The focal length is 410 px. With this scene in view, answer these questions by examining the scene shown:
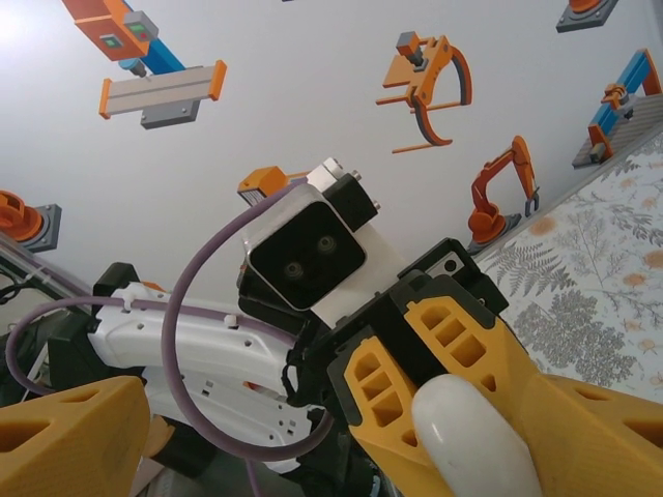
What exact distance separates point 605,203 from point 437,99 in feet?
0.985

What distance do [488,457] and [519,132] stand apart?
0.699 meters

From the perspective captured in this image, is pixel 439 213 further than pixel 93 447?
Yes

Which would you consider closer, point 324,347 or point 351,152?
point 324,347

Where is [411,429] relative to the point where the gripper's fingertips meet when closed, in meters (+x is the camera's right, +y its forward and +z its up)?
(0.025, 0.035, -0.023)

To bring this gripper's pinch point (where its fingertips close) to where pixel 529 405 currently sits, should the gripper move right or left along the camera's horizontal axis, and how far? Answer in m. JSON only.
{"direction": "right", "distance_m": 0.044}

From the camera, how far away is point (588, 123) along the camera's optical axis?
0.700 metres

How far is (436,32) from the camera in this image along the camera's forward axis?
59.2cm

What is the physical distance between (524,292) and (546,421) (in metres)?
0.566

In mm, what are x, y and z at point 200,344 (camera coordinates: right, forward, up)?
(-107, 331, -79)

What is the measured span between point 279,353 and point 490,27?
22.39 inches

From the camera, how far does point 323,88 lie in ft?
1.981

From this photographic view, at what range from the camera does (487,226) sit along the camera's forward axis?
0.764 metres

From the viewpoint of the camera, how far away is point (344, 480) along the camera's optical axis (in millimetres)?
475

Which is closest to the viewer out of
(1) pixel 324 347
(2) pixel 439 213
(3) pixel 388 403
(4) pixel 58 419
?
(4) pixel 58 419

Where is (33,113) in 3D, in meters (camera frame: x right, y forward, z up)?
(-0.412, 0.557, 0.185)

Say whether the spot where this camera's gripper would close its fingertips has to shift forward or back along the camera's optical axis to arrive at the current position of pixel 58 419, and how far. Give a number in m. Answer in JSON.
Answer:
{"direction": "back", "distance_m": 0.023}

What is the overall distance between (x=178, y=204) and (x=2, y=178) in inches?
9.66

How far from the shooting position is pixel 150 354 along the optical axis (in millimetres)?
338

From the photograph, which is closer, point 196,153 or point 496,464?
point 496,464

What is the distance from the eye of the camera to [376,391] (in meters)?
0.152

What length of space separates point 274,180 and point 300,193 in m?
0.493

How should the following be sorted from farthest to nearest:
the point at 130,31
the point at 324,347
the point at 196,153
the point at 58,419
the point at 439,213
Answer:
the point at 439,213, the point at 196,153, the point at 130,31, the point at 324,347, the point at 58,419

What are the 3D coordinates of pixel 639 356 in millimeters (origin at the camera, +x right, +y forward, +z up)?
(339, 446, -120)

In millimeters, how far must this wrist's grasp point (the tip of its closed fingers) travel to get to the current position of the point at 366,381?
63

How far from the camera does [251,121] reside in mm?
609

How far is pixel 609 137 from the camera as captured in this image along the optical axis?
719 millimetres
